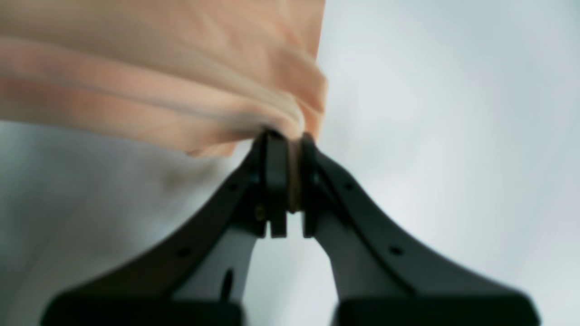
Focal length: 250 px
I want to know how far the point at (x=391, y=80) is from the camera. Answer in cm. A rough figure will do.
Roughly 22 cm.

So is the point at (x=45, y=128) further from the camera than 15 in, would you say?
Nope.

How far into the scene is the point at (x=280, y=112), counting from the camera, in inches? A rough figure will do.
Roughly 5 in.

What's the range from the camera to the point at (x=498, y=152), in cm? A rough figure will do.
Roughly 24 cm.

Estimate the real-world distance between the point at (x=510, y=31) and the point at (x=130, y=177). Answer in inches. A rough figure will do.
Roughly 15 in.

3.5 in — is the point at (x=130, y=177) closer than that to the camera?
Nope.

